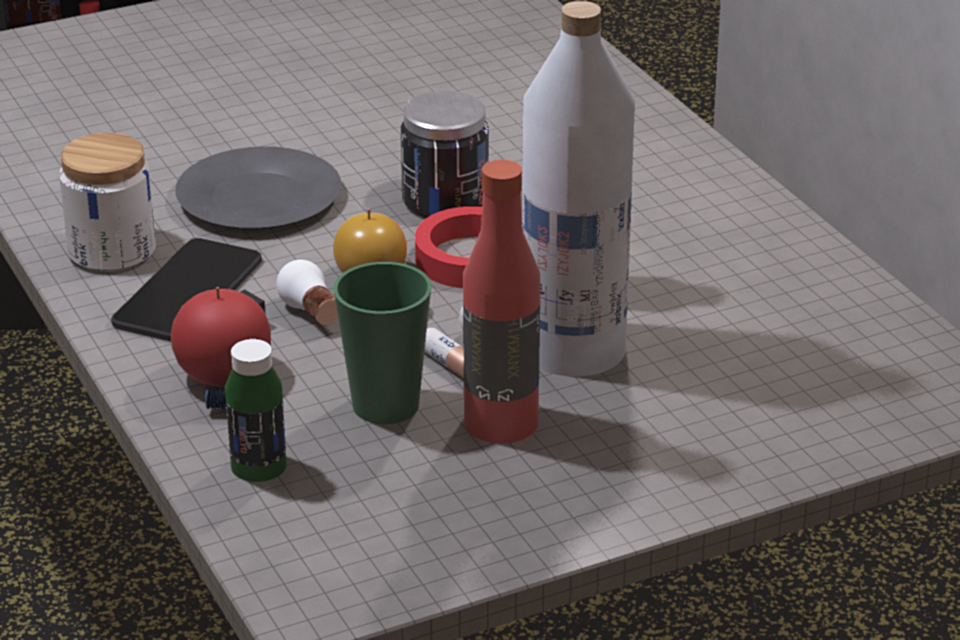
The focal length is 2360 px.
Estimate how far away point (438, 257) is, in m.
2.06
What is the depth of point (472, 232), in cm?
213.9
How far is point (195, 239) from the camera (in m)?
2.12
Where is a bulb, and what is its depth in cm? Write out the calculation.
Pixel: (307, 291)
Edges: (300, 308), (321, 273)
Span in pixels = √((321 − 300)² + (308 − 273)²) = 41 px
Real span ≈ 3.5 cm
Distance = focal length × real span / span in pixels = 2360 × 3.5 / 41 = 201.5 cm
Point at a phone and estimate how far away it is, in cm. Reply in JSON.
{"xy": [183, 283], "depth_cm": 206.0}
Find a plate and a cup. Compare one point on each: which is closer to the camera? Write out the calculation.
Plate: pixel (258, 187), depth ≈ 221.2 cm
Cup: pixel (383, 337), depth ≈ 183.8 cm
Comparison: 183.8 < 221.2
Closer to the camera: cup
